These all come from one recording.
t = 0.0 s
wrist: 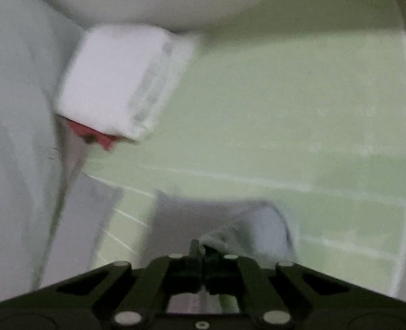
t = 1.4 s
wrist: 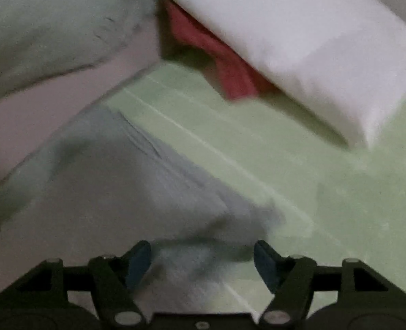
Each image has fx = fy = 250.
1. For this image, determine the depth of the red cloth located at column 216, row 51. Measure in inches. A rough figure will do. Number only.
11
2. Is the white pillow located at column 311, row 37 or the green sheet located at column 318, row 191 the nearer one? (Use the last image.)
green sheet
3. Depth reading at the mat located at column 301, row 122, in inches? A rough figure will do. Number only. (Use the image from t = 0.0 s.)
8
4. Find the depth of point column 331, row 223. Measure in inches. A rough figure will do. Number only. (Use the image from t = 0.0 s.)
6
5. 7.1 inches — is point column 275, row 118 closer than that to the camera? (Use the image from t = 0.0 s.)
No
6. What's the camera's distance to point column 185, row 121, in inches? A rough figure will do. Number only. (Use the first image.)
14
